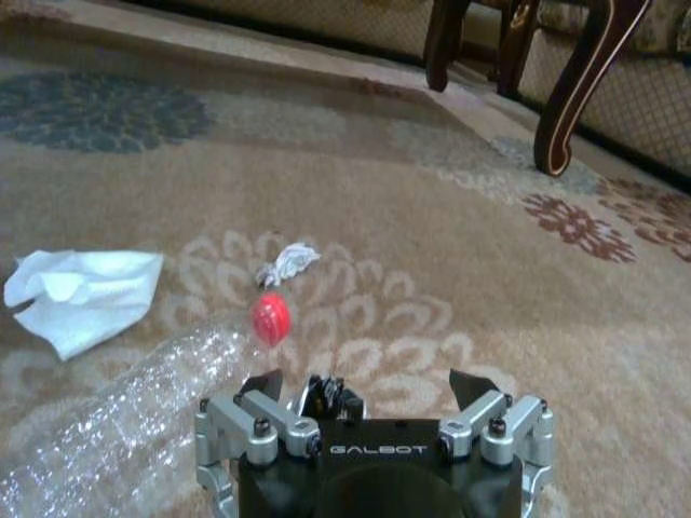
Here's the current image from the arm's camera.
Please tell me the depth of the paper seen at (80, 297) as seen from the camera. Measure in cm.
25.5 cm.

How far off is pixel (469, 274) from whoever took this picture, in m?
0.475 m.

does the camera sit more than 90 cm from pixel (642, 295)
No.

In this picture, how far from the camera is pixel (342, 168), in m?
0.646 m.

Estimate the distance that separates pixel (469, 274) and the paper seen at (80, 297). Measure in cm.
42.4 cm.

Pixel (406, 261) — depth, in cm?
46.6 cm.

